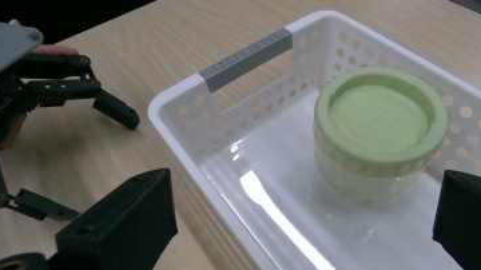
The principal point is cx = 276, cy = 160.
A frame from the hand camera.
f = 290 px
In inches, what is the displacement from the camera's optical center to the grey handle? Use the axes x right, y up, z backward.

(-1.5, 2.5, -8.2)

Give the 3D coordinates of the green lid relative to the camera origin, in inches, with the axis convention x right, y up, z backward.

(2.7, 1.2, -7.4)

